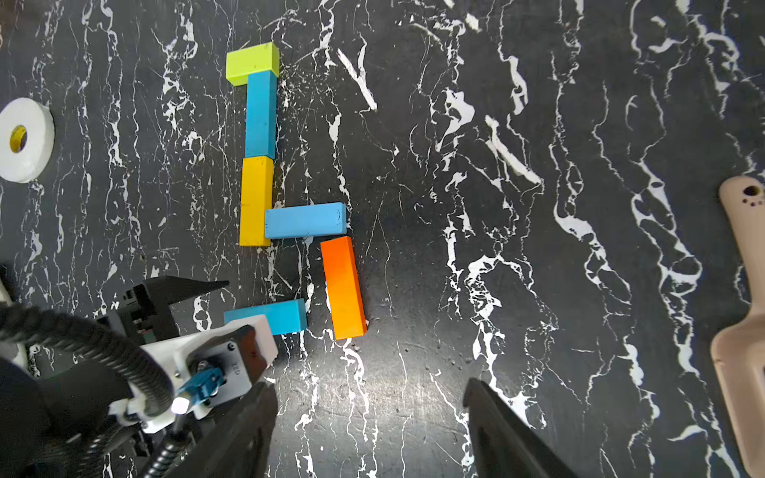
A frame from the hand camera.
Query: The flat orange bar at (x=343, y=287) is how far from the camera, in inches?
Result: From where the picture was taken, the flat orange bar at (x=343, y=287) is about 10.0 inches away.
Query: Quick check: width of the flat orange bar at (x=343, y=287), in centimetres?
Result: The width across the flat orange bar at (x=343, y=287) works out to 3.2 centimetres.
